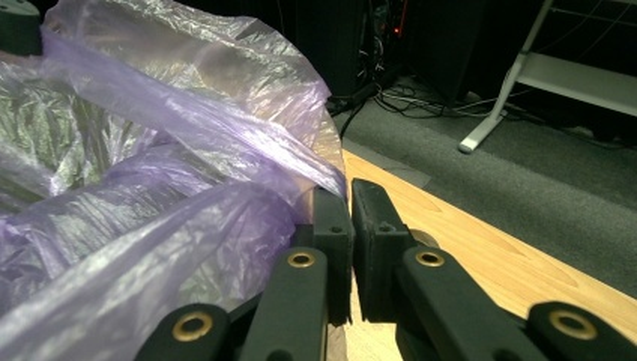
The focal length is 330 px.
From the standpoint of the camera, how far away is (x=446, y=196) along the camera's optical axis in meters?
1.340

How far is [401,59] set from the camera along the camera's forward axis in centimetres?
198.4

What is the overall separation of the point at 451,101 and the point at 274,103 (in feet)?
5.608

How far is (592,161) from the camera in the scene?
1533mm

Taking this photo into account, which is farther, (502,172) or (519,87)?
(519,87)

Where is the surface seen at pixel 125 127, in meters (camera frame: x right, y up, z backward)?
(-0.093, 0.026, -0.157)

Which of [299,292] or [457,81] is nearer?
[299,292]

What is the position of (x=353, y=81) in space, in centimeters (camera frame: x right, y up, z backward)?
(18.1, 49.5, -164.5)

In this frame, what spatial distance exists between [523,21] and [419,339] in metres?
1.811

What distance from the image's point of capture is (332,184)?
108 millimetres

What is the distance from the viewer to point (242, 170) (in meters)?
0.126

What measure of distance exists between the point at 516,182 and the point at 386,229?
1.577m

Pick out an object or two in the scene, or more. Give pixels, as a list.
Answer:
- film [152,187]

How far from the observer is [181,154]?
0.466 ft

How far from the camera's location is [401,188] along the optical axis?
0.405 m

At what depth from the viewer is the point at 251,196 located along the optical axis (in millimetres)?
119

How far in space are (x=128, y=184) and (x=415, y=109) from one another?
1.856 m

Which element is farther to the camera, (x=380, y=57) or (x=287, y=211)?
(x=380, y=57)
